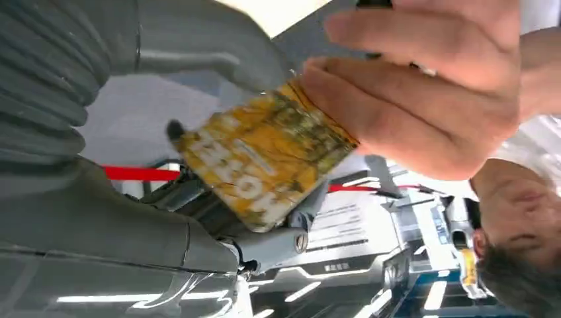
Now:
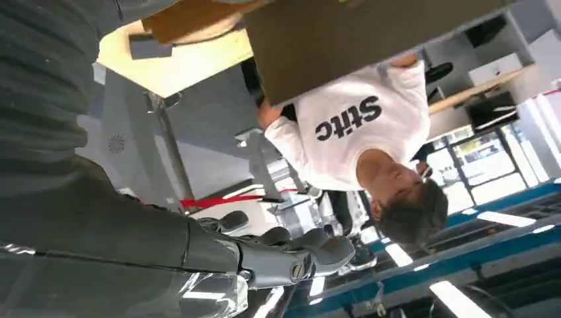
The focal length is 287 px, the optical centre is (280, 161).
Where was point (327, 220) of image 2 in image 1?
[457, 225]
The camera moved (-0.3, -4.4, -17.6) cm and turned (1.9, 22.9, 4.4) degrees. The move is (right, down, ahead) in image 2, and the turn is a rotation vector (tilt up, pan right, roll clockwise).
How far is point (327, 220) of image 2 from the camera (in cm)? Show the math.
Match in image 1: (457, 225)
Lens distortion: small
Corrected for the turn = (457, 225) rotated by (-1.9, -22.9, -4.4) degrees = (329, 217)
Parallax in y = 217 - 220 = -3 px, too small to triangulate
Depth ≈ 185.6 cm
